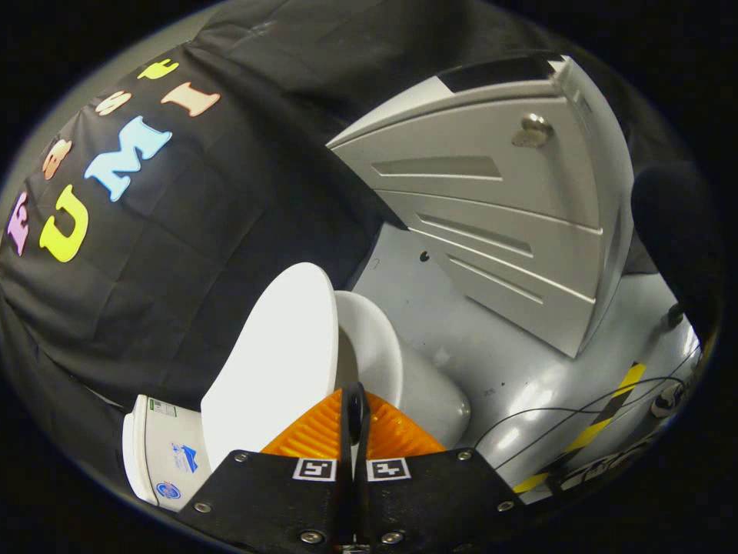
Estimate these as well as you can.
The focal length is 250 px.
Depth of point <170, 170> from the viewer? Roughly is fine. Don't use digits. Twenty-six inches.
how far away is point <550, 282> from the camera in this shot
Roughly is fine. Don't use digits. Ten inches.
how far between point <328, 227> and point <550, 282>
Roughly is fine. Don't use digits. Thirty-eight inches.
Estimate how far from the lens point <461, 300> is. Roughly is fine. Don't use digits. Twenty-five inches.
Could you estimate how far point <438, 334> is from the camera? Roughly is fine. Don't use digits. Twenty-four inches.
which is nearer, point <328, 227> or point <420, 450> Point <420, 450>.
Give me the range from the camera to point <533, 353>. Roughly is fine. Don't use digits. Sixteen inches.
